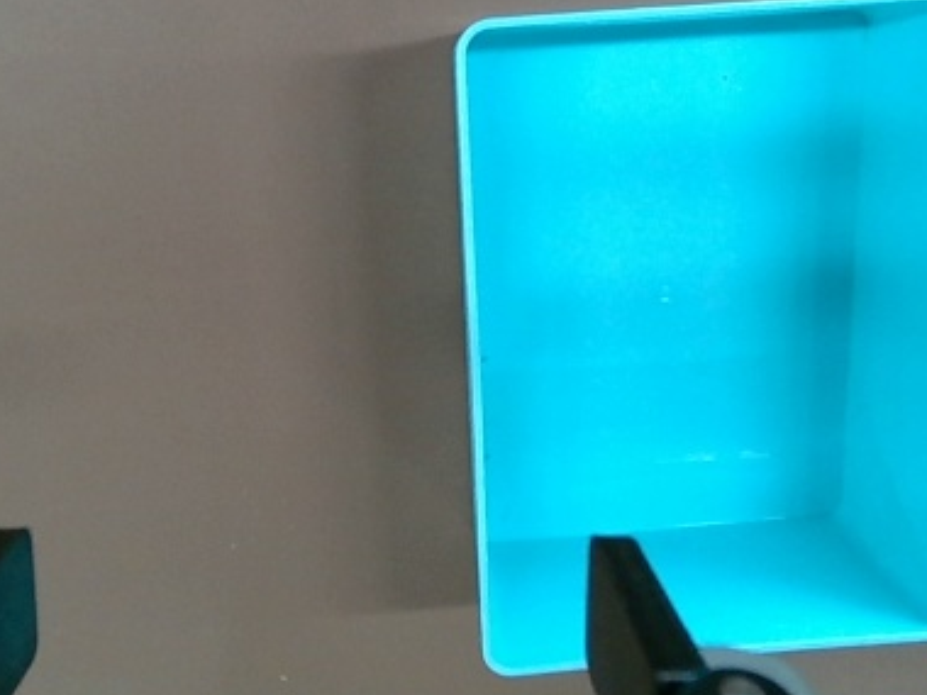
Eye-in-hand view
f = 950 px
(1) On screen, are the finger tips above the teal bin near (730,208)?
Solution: No.
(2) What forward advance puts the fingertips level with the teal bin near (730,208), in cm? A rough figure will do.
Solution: 36 centimeters.
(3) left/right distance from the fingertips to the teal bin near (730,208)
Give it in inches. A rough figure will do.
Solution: Right 8 inches.
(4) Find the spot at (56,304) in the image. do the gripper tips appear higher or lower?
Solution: Lower.
